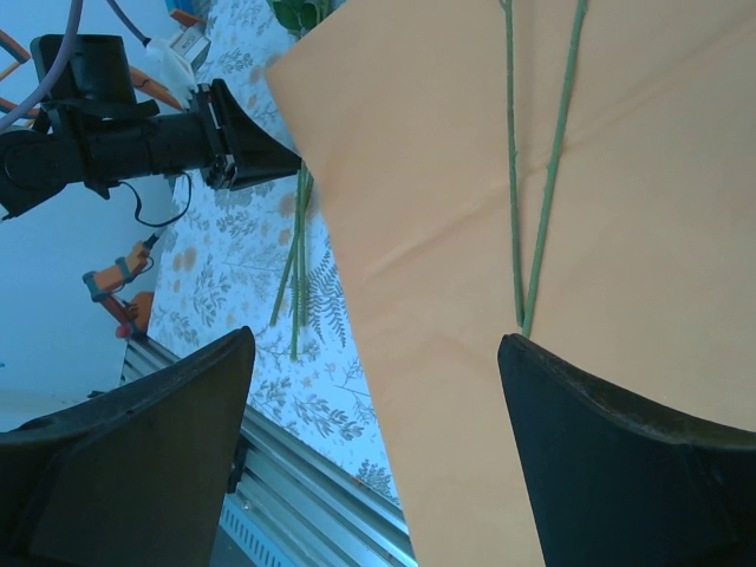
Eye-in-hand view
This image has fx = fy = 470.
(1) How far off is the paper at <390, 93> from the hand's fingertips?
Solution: It's 37.4 cm.
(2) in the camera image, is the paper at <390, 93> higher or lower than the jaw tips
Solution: The paper at <390, 93> is higher in the camera image.
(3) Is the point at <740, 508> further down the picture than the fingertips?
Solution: Yes.
